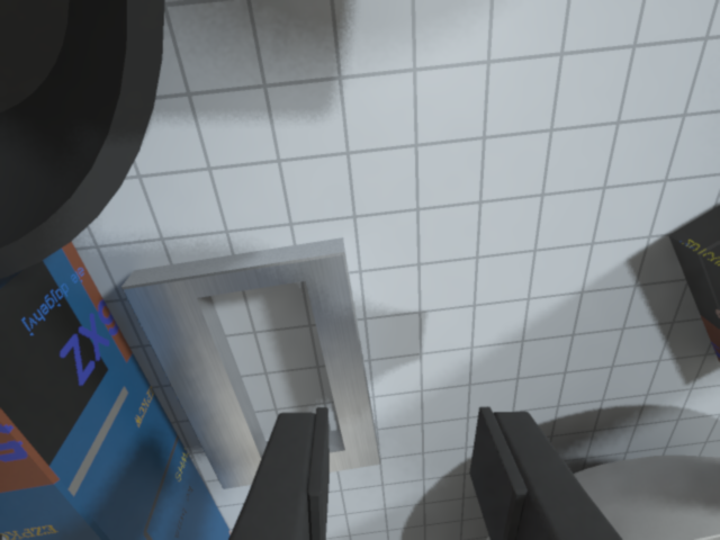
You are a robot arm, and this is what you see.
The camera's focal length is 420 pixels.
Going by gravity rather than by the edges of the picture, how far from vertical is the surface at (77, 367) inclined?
around 0°
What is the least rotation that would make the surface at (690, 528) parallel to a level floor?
around 88°
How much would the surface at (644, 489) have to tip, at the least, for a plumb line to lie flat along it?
around 25°
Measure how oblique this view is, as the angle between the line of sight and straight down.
around 30°
